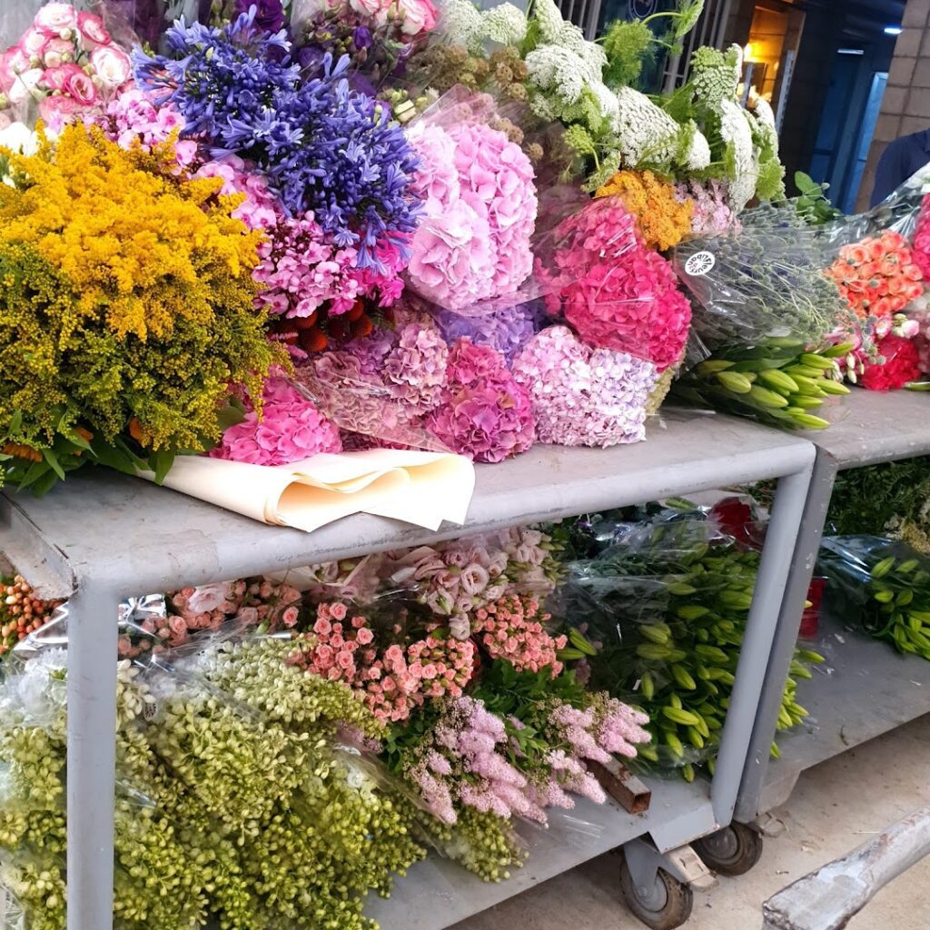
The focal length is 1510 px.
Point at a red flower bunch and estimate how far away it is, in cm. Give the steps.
Position in the image: (617, 286)
Edges: (567, 220), (674, 362)
Size in the image = √((674 - 567)² + (362 - 220)²) = 178 px
Real size ≈ 28.7 cm
Distance from the camera = focal length × real size / size in the image = 1510 × 28.7 / 178 = 243.5 cm
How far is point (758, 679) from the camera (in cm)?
271.5
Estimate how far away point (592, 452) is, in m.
2.42
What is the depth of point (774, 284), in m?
2.56
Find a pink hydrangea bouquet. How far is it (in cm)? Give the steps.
Position in the image: (470, 215)
Edges: (469, 122), (472, 306)
Size in the image = √((472 - 469)² + (306 - 122)²) = 184 px
Real size ≈ 27.3 cm
Distance from the camera = focal length × real size / size in the image = 1510 × 27.3 / 184 = 224.0 cm
